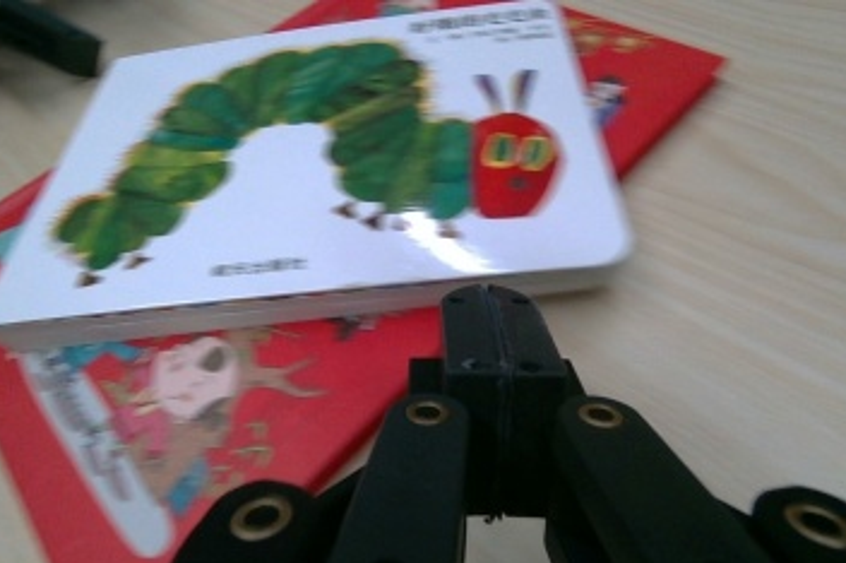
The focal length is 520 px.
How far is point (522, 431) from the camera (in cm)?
7.2
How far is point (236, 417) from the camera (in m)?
0.133
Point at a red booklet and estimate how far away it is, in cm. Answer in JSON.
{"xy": [140, 424], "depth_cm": 13.6}
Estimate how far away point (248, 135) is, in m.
0.173
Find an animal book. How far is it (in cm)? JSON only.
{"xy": [337, 169], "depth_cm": 15.8}
